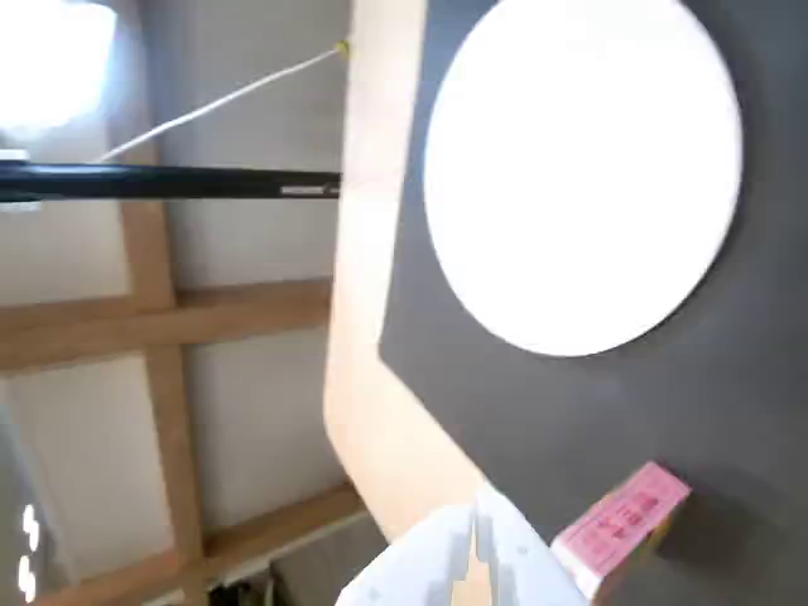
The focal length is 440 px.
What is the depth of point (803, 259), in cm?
15.4
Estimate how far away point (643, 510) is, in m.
0.19
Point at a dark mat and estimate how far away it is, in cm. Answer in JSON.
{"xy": [707, 415], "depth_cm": 18.9}
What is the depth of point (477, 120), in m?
0.26
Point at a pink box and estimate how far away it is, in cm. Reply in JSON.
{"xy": [620, 527], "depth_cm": 18.3}
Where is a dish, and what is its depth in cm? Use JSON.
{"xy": [580, 171], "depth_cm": 21.4}
